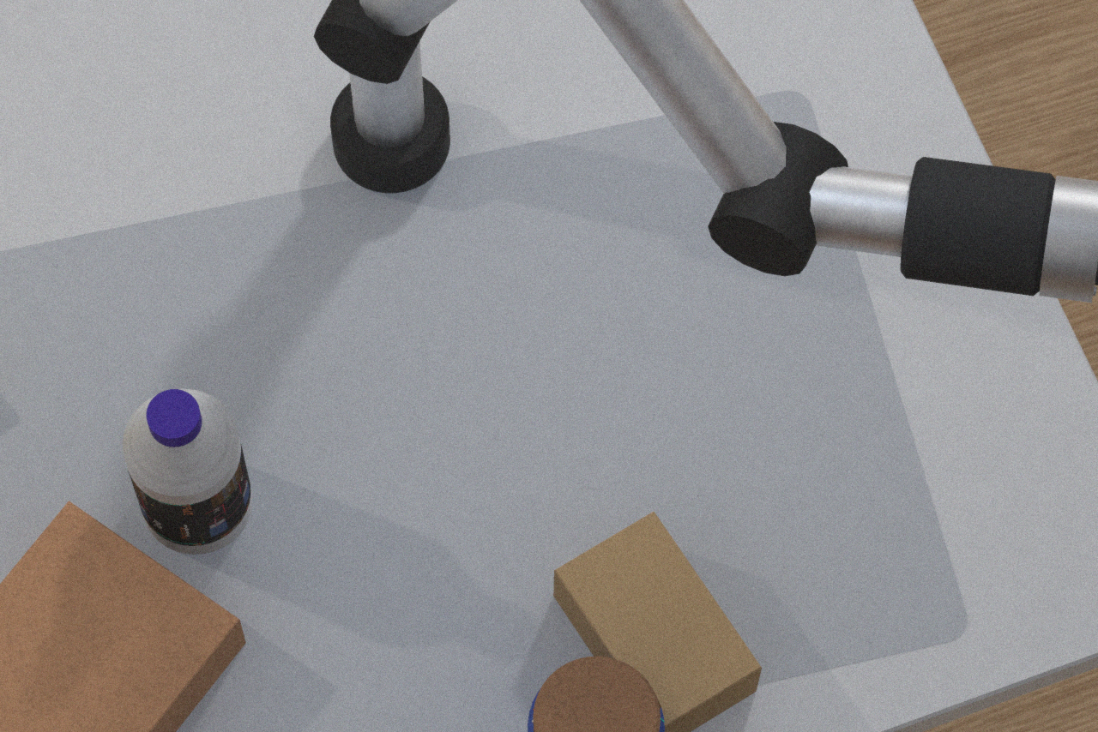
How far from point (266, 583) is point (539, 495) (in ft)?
0.56

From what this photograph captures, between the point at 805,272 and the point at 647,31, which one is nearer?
the point at 647,31

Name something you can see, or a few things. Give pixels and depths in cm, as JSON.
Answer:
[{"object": "bottle", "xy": [188, 471], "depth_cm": 171.6}]

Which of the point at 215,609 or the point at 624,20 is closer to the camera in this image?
the point at 624,20

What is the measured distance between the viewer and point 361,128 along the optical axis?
1876 mm

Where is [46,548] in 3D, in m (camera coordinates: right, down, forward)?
(-0.292, 0.106, 1.766)

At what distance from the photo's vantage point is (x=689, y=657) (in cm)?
174.0

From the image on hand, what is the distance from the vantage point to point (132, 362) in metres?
1.86

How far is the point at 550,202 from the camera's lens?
1908mm

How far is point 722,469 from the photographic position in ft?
6.03

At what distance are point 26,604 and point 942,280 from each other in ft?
1.84

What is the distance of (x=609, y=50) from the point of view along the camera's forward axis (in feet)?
6.41

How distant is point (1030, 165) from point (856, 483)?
90.2cm

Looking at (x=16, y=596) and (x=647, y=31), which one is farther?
(x=16, y=596)

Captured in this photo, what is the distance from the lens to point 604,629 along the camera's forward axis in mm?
1746

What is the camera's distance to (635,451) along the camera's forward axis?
1841mm

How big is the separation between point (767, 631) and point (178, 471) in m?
0.36

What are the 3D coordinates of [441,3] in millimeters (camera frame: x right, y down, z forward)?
(-60, -202, 1690)
